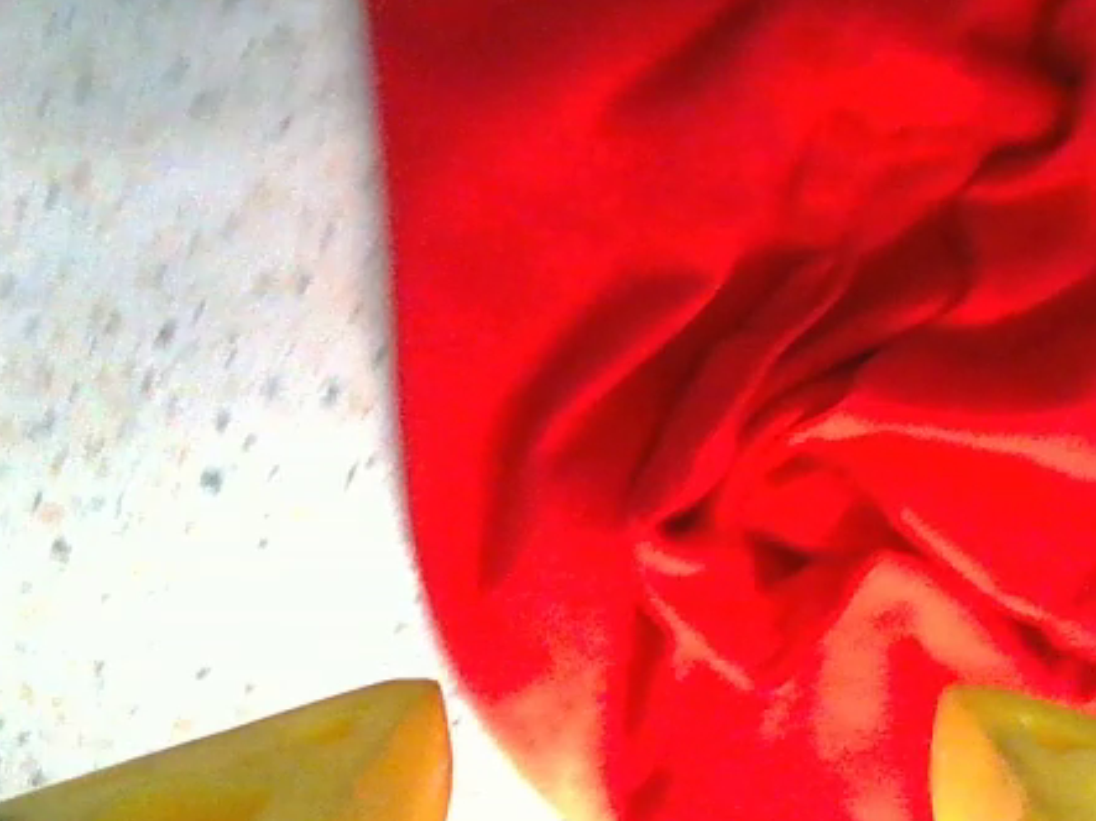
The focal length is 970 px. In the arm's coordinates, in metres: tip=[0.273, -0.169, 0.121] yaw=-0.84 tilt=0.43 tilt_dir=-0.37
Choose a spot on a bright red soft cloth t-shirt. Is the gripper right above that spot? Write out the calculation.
Bright red soft cloth t-shirt: at (909, 295)
Going straight down, the gripper lands at: (485, 417)
Offset right in the image ~ 0.086 m
Offset up in the image ~ 0.021 m
Image right, in the arm's axes = (cos(yaw), sin(yaw)) = (cos(-0.84), sin(-0.84)) = (0.667, -0.745)
Image up, in the arm's axes = (-sin(yaw), cos(yaw)) = (0.745, 0.667)
Move = offset right * image right + offset up * image up = 0.086 * (0.667, -0.745) + 0.021 * (0.745, 0.667) = (0.073, -0.050) m
Goal = tip + move = (0.273, -0.169) + (0.073, -0.050) = (0.346, -0.219) m
Distance to move = sqrt(0.073**2 + (-0.050)**2) = 0.088 m
Lined up (within 0.02 m)? 0.088 >= 0.02, so no
